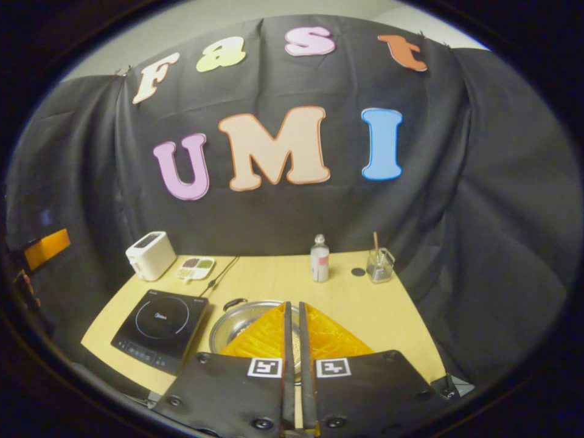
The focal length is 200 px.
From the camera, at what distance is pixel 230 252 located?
32.61 inches

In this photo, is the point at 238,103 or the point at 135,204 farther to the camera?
the point at 135,204

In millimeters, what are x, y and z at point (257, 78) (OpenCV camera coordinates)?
(-120, -549, 497)

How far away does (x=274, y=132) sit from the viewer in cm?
58.9

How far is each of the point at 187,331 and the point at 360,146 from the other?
83.8 cm

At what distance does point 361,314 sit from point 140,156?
1.11 meters

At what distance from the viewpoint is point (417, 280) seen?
81.3cm

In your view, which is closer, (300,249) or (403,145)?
(403,145)

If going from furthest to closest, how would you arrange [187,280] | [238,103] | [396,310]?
[187,280] → [238,103] → [396,310]

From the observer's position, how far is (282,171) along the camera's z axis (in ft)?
2.14

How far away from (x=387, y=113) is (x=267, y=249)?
767 mm

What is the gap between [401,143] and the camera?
57.3 cm

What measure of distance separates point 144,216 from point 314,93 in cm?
96.6

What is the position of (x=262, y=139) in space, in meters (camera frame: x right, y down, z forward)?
(-0.099, -0.303, 0.601)

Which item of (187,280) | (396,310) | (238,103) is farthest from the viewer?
(187,280)

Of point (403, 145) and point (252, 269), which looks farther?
point (252, 269)

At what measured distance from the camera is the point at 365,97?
0.51 meters

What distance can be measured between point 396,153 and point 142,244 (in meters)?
1.12

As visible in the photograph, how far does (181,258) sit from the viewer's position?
2.746ft

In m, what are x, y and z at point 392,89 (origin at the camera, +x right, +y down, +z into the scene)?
(0.358, -0.535, 0.479)

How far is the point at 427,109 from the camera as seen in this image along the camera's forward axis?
495 millimetres

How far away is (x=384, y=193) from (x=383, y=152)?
0.573 ft

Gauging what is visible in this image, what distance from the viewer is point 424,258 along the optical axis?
781mm
